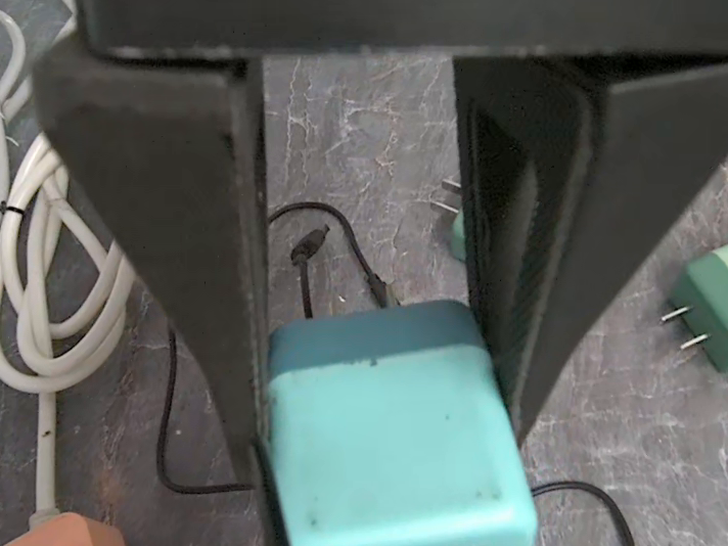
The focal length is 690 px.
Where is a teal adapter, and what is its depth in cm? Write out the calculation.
Location: (396, 464)
Edges: (276, 482), (515, 438)
Size in the image = √((515 − 276)² + (482 − 438)²) = 243 px
Real size ≈ 3.8 cm
Distance from the camera = focal length × real size / size in the image = 690 × 3.8 / 243 = 10.8 cm
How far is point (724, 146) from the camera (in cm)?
8.1
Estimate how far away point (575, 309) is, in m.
0.096
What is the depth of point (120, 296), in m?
0.302
